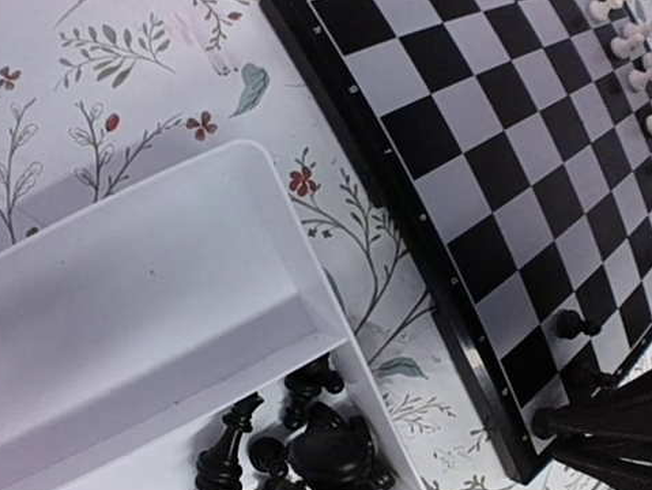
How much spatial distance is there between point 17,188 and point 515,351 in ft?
0.778

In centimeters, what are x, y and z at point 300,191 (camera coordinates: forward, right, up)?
(19.9, -1.1, 2.3)

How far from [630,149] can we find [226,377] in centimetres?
27.8

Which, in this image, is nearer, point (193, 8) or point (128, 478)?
point (128, 478)

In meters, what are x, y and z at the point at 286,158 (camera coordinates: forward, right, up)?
(0.198, -0.017, 0.037)

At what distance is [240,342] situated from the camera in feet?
0.607

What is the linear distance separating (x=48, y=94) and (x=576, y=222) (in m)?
0.268

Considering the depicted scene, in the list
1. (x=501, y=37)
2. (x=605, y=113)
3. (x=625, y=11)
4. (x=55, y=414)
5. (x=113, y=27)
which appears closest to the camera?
(x=55, y=414)

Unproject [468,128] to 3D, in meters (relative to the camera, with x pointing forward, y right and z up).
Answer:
(0.211, 0.068, 0.056)

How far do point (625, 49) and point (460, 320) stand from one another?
0.759ft

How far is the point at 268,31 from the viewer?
0.201m

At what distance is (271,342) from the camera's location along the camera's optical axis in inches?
7.44

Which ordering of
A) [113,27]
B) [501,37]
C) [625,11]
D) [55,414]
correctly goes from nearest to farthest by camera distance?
1. [55,414]
2. [113,27]
3. [501,37]
4. [625,11]

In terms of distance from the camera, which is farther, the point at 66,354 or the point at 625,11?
the point at 625,11

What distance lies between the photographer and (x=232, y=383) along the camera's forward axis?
17.5 cm

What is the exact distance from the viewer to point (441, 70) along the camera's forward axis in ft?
0.687

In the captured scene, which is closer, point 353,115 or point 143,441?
point 143,441

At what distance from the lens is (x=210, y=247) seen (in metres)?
0.185

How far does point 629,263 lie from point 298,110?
21.7 cm

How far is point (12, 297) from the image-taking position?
15.5 cm

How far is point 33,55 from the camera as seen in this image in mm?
165

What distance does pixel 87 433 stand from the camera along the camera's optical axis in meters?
0.160

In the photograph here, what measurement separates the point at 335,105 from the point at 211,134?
54mm
